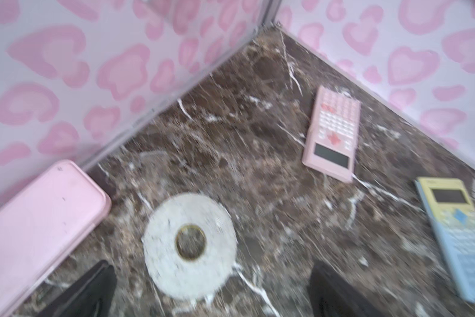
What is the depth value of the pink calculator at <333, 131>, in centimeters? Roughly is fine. 35 centimeters
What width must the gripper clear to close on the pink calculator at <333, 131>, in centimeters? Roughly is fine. 9 centimeters
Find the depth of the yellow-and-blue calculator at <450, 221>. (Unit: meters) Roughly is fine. 0.31 meters
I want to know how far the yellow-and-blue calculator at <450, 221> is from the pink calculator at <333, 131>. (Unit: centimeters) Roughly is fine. 21 centimeters
